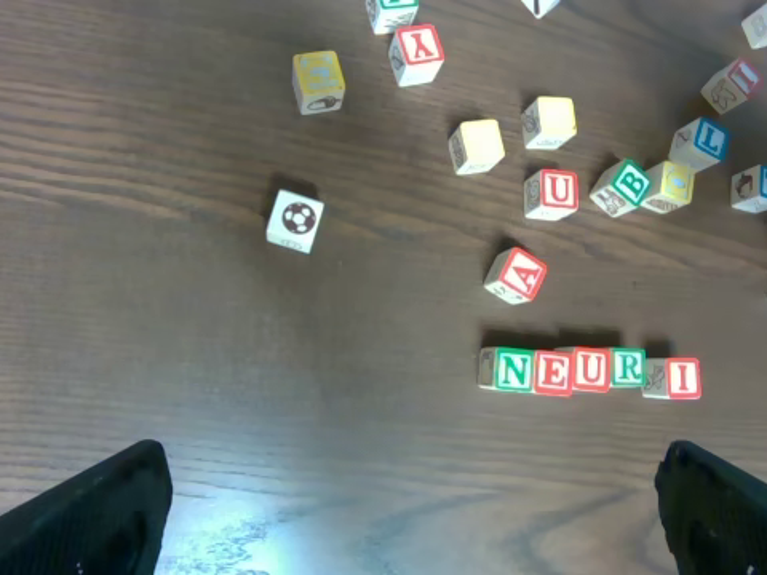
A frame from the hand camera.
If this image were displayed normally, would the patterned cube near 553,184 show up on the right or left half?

right

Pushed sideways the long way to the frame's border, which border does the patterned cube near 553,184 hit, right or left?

left

